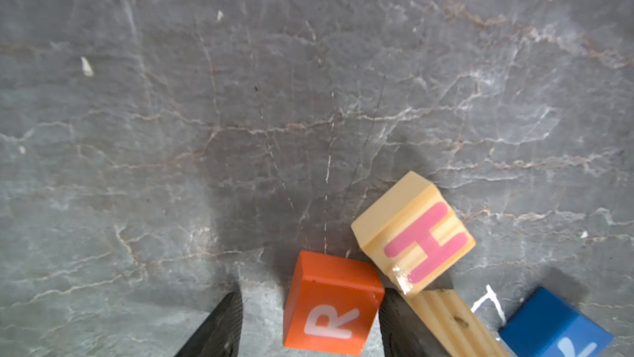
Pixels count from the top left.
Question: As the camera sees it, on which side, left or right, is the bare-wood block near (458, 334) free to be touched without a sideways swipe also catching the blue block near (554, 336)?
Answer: left

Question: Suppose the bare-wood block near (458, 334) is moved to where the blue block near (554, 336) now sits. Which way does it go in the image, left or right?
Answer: right

